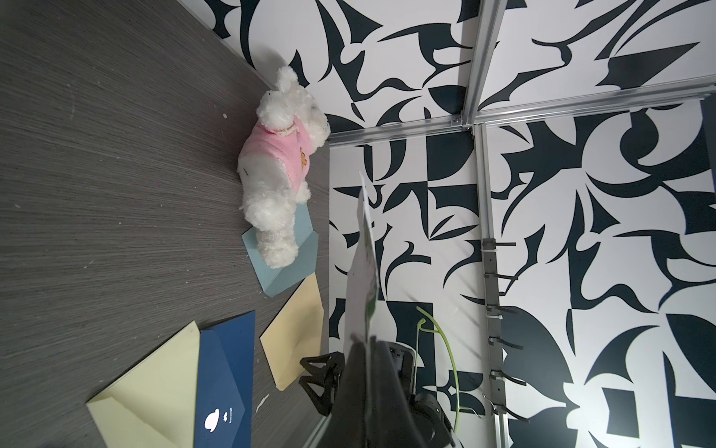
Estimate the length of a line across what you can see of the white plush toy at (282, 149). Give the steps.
True span ≈ 27.2 cm
Edge pixels: (257, 244), (299, 85)
Span in the image = √((299 − 257)² + (244 − 85)²) = 164 px
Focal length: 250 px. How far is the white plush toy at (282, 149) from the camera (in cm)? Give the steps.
Distance from the camera = focal length × true span / span in the image = 250 × 27.2 / 164 = 41.5 cm
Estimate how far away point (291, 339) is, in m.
0.54
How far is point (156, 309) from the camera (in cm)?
28.2
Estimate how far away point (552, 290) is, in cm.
63.4
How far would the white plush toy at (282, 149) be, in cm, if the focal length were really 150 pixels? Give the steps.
Distance from the camera = focal length × true span / span in the image = 150 × 27.2 / 164 = 24.9 cm
